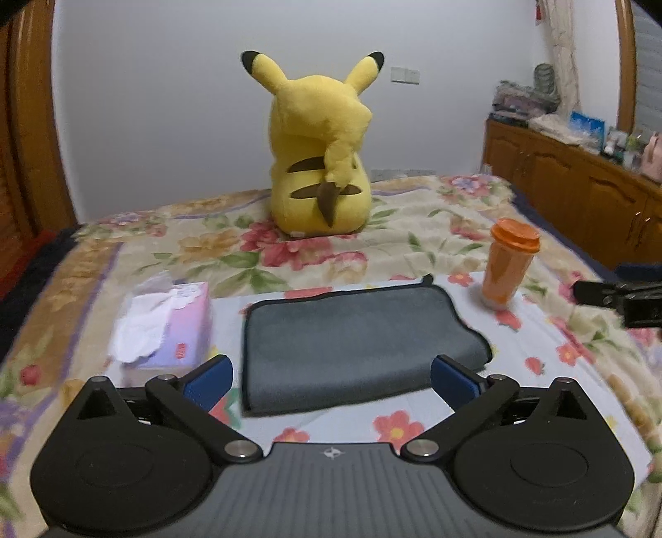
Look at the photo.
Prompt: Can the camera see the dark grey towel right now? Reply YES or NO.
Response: YES

